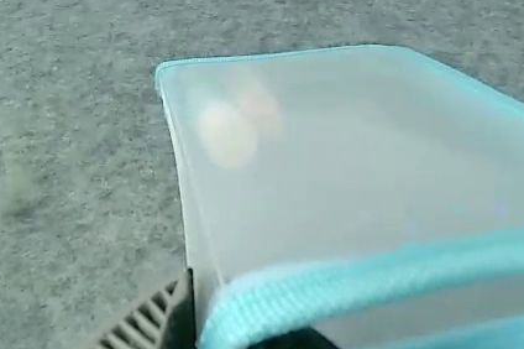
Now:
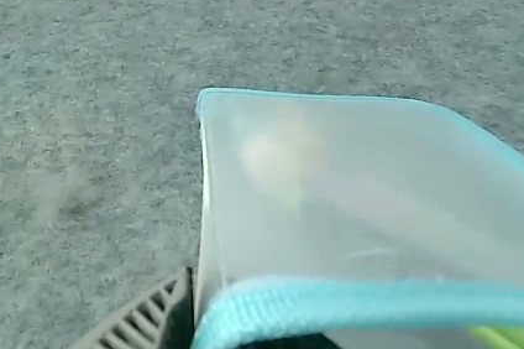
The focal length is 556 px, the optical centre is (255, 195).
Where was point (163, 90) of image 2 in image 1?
[103, 79]
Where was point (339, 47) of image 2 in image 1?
[279, 12]
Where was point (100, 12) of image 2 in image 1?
[31, 8]
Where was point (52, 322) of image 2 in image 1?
[8, 329]
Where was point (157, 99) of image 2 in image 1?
[97, 89]
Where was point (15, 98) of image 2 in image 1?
out of view
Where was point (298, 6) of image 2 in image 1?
out of view
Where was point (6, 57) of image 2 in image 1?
out of view
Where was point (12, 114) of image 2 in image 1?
out of view
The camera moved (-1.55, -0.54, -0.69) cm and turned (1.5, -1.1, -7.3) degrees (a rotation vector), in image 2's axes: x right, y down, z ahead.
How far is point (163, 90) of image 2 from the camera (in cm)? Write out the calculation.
In image 1: (103, 79)
Lens distortion: small
With the camera's turn undone = (103, 79) rotated by (-1.5, 1.1, 7.3) degrees = (130, 77)
Shift in x = 130 - 163 = -33 px
Pixels from centre = 130 - 255 = -125 px
Depth = (focal length * move right - pixels from centre * move ahead) / shift = (556 * (-1.55) - (-125) * (-0.69)) / (-33) = (-861.8 - 86.25) / (-33) = -948.05 / (-33) = 28.7 cm
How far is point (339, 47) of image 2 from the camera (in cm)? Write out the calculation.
In image 1: (279, 12)
Lens distortion: small
With the camera's turn undone = (279, 12) rotated by (-1.5, 1.1, 7.3) degrees = (311, 33)
Shift in x = 311 - 339 = -28 px
Pixels from centre = 311 - 255 = 56 px
Depth = (focal length * move right - pixels from centre * move ahead) / shift = (556 * (-1.55) - 56 * (-0.69)) / (-28) = (-861.8 - (-38.64)) / (-28) = -823.16 / (-28) = 29.4 cm
